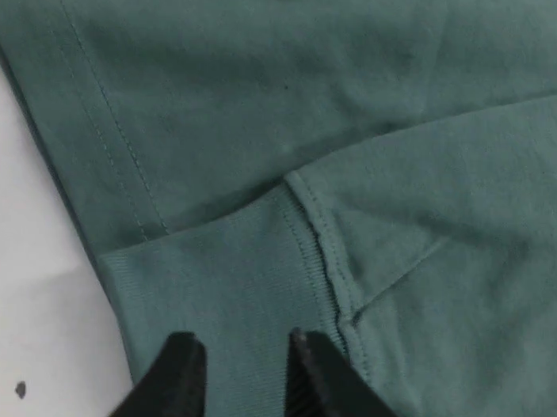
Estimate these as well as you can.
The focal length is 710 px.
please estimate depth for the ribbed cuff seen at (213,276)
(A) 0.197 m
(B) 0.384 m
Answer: (A) 0.197 m
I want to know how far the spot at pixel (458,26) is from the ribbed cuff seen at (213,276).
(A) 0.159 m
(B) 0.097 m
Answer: (B) 0.097 m
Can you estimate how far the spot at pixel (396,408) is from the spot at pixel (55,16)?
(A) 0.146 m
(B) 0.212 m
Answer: (A) 0.146 m
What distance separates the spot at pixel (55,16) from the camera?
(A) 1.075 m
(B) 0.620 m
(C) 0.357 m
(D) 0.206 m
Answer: (D) 0.206 m
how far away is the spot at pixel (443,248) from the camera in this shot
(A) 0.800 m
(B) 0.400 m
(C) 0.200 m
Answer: (C) 0.200 m
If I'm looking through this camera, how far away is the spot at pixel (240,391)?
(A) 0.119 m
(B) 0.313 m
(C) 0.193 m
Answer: (C) 0.193 m
